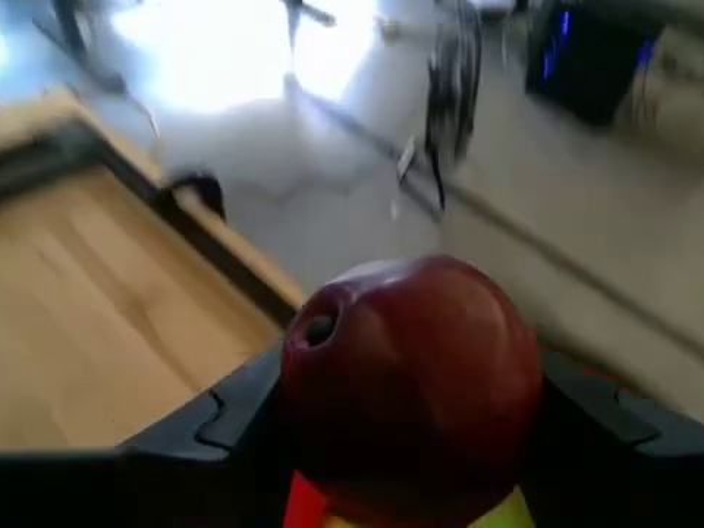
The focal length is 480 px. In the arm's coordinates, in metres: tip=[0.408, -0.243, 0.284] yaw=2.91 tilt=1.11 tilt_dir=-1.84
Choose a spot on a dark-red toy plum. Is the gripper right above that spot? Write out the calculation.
Dark-red toy plum: pixel (409, 385)
Going straight down, the gripper lands at: (405, 345)
Gap right in the picture ≈ -0.005 m
Gap up in the picture ≈ -0.025 m
Picture right, in the arm's axes = (cos(yaw), sin(yaw)) = (cos(2.91), sin(2.91)) = (-0.973, 0.230)
Picture up, in the arm's axes = (-sin(yaw), cos(yaw)) = (-0.230, -0.973)
Move = gap right × picture right + gap up × picture up = -0.005 × (-0.973, 0.230) + (-0.025) × (-0.230, -0.973) = (0.011, 0.023) m
New position = tip + move = (0.408, -0.243) + (0.011, 0.023) = (0.419, -0.220) m
Distance to move = √(0.011² + 0.023²) = 0.025 m
Lined up (within 0.02 m)? 0.025 ≥ 0.02, so no
